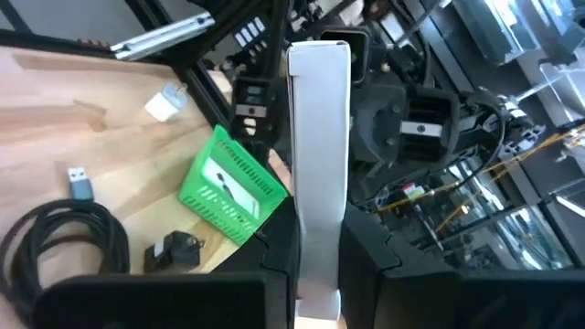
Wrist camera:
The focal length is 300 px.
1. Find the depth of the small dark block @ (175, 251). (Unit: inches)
Approx. 10.0 inches.
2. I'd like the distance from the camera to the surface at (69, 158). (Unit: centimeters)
Approx. 26.0 centimeters.
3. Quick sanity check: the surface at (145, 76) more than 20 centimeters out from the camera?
Yes.
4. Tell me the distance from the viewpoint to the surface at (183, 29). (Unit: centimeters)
Approx. 44.0 centimeters.
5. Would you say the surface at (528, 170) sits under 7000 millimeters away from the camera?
Yes.
